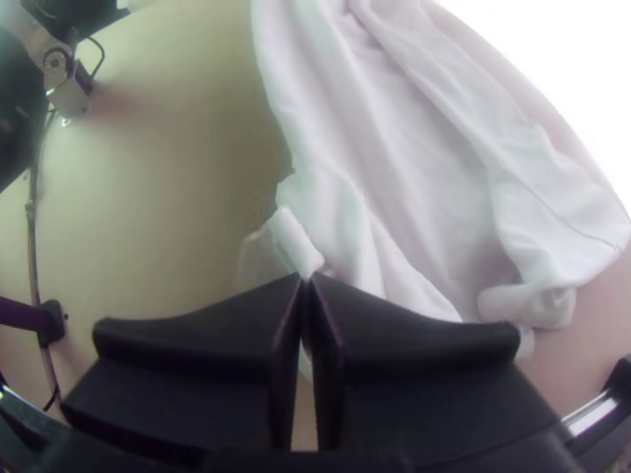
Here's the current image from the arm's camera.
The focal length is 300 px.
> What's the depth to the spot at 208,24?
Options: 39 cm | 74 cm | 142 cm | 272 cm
39 cm
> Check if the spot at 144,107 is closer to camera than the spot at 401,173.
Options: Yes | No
No
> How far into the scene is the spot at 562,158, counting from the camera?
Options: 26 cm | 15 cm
26 cm
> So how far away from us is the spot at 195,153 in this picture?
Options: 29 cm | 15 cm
29 cm
